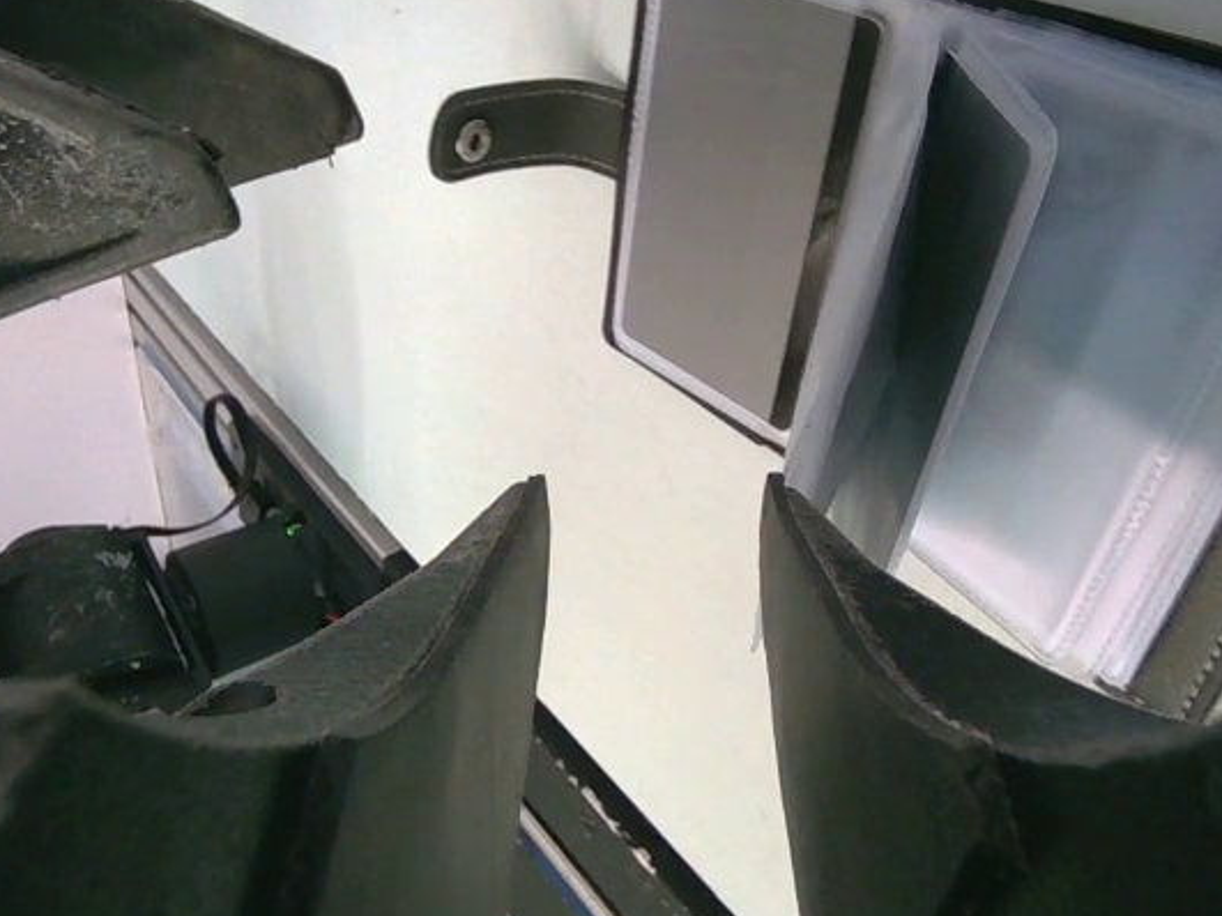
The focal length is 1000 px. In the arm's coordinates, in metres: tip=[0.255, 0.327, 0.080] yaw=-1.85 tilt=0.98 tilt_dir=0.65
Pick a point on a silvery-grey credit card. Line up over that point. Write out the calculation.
Silvery-grey credit card: pixel (737, 185)
Spot straight below the gripper: (929, 395)
Offset right in the picture ≈ -0.047 m
Offset up in the picture ≈ 0.034 m
Picture right, in the arm's axes = (cos(yaw), sin(yaw)) = (cos(-1.85), sin(-1.85)) = (-0.276, -0.961)
Picture up, in the arm's axes = (-sin(yaw), cos(yaw)) = (0.961, -0.276)
Move = offset right · picture right + offset up · picture up = -0.047 · (-0.276, -0.961) + 0.034 · (0.961, -0.276) = (0.046, 0.036) m
New position = tip + move = (0.255, 0.327) + (0.046, 0.036) = (0.301, 0.363) m
Distance to move = √(0.046² + 0.036²) = 0.058 m
Lined up before moving (within 0.02 m)? 0.058 ≥ 0.02, so no
